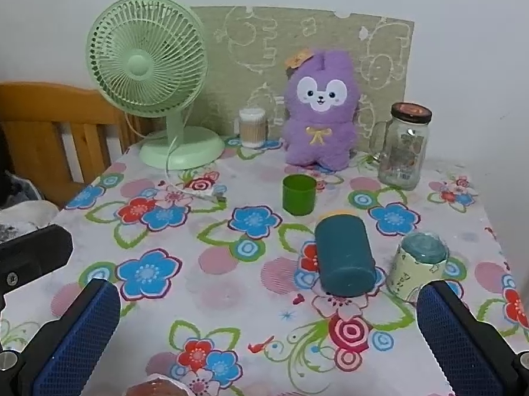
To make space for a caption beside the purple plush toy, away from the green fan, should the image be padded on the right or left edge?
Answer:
right
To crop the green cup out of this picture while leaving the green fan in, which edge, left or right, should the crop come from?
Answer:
right
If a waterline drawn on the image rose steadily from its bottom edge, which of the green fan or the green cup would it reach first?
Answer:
the green cup
